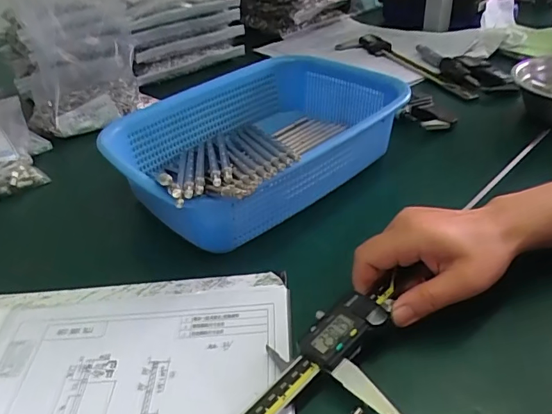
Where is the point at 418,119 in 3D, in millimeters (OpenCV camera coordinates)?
(162, -100, 533)

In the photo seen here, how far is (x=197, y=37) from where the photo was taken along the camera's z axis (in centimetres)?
68.7

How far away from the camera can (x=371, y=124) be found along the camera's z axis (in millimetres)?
421

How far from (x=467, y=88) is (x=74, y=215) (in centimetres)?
50.7

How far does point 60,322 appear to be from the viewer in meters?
0.348

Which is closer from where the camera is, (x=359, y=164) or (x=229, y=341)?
(x=229, y=341)

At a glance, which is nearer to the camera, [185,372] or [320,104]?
[185,372]

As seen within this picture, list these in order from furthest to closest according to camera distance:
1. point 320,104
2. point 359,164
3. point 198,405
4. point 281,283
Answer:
1. point 320,104
2. point 359,164
3. point 281,283
4. point 198,405

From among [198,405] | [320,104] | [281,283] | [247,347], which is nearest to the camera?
[198,405]

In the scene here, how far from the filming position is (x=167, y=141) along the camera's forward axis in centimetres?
50.4

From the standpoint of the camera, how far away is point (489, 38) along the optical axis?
26.65 inches

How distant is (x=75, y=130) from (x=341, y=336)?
1.480 feet

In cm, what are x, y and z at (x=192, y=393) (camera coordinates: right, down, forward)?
(-5.3, 11.8, 29.4)

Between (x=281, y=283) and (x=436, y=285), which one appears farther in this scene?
(x=281, y=283)

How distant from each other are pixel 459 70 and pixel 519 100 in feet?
0.276

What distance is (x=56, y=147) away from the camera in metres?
0.572

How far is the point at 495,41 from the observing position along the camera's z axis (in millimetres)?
668

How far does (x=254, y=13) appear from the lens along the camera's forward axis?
81.6 cm

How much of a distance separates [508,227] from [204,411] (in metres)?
0.237

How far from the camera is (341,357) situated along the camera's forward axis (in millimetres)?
288

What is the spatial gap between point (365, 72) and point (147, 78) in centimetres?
34.3

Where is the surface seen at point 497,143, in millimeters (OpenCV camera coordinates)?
(261, -75, 555)

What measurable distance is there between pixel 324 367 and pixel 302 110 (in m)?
0.359
